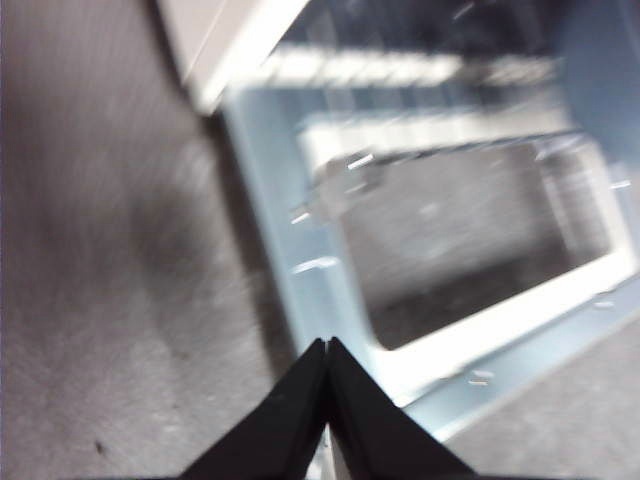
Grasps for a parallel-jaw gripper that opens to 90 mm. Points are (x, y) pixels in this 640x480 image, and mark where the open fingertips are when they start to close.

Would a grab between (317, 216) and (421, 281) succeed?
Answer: No

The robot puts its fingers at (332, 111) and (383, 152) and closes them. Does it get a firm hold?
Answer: No

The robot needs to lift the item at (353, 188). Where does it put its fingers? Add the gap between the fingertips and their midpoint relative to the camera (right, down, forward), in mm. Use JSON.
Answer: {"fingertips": [[308, 164], [364, 206]], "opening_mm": 31, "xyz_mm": [4, -24, 194]}

